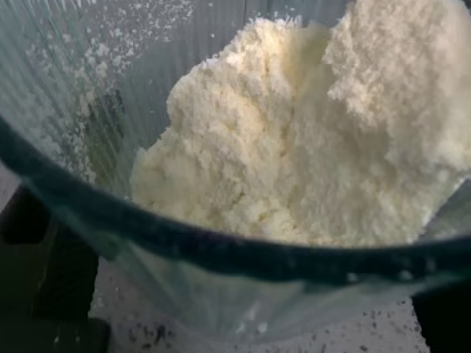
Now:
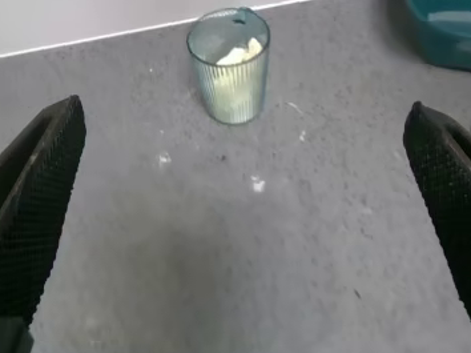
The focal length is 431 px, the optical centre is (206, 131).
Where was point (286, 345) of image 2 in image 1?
out of view
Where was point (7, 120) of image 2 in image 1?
out of view
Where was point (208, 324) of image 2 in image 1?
out of view
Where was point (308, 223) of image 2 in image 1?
out of view
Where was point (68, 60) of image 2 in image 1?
out of view
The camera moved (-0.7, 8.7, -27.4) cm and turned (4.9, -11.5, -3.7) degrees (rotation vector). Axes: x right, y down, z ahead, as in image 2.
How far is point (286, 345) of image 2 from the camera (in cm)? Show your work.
In image 1: out of view, so can't triangulate
Depth by eye ~ 36.4 cm
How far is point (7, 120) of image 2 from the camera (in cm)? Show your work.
In image 1: out of view, so can't triangulate
Depth by eye ~ 55.4 cm
